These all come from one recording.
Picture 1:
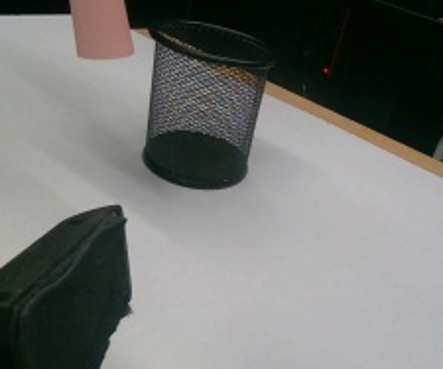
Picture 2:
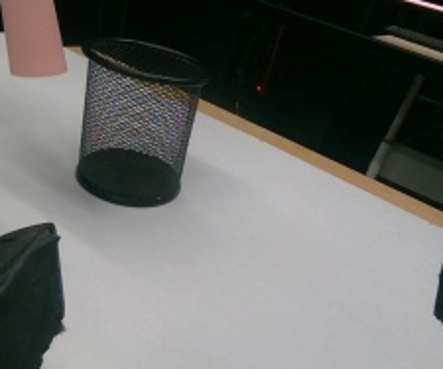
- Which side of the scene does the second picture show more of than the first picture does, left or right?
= right
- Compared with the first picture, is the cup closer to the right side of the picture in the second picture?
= no
